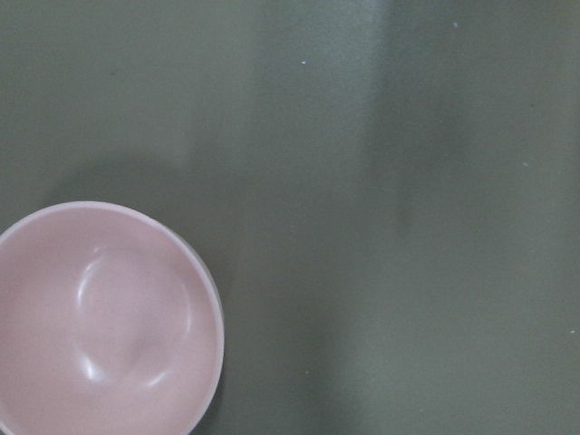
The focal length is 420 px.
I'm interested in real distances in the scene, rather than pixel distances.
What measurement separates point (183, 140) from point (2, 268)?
11.9 cm

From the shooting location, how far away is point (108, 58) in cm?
25.9

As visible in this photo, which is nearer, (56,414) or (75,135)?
(56,414)

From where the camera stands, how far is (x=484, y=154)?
9.63 inches

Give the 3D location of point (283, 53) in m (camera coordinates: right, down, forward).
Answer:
(-0.005, -0.097, 0.251)

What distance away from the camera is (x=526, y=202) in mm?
244

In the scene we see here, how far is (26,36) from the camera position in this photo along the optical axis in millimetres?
263

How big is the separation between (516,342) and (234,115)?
21.5 centimetres

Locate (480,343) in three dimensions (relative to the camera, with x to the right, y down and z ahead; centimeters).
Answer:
(11.2, 7.6, 24.8)

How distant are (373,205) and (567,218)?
0.112 m

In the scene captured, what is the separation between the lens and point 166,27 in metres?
0.256

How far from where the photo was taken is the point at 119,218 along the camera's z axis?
0.224m

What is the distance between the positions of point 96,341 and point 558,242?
279 mm

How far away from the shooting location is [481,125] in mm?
244

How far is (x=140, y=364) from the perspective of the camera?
0.827 feet

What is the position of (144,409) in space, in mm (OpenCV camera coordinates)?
(-83, 110, 237)

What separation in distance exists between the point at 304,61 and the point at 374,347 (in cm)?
17.7

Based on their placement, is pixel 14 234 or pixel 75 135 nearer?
pixel 14 234

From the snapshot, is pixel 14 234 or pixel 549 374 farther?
pixel 549 374

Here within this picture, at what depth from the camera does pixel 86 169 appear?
263 millimetres

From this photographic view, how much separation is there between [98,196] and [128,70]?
0.080m
